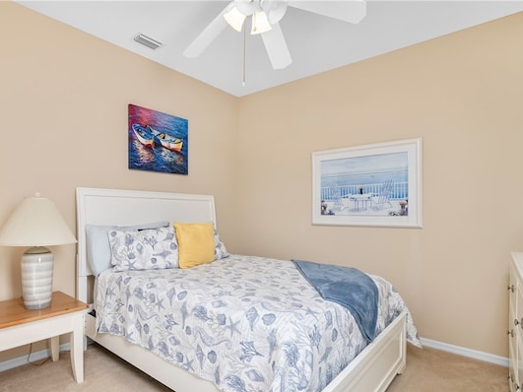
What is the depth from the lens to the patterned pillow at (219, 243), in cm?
310.2
